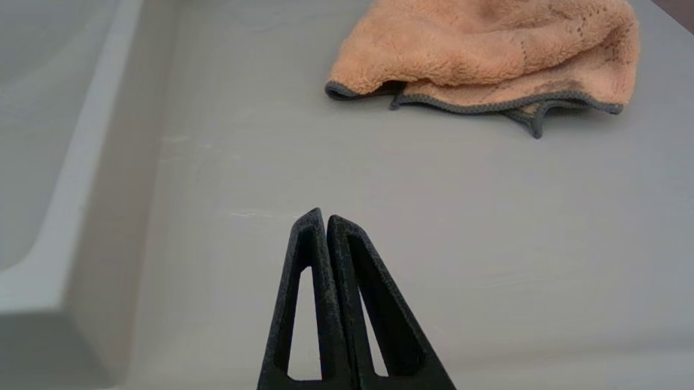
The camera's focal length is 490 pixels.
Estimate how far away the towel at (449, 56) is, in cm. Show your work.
True size ≈ 16.7 cm
Edges: (338, 56), (637, 56)
Size in the image = 637 - 338 = 299 px
Depth = focal length * true size / size in the image = 490 * 16.7 / 299 = 27.4 cm
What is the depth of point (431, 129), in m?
0.282
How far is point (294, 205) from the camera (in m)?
0.247
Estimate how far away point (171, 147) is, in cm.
28.0
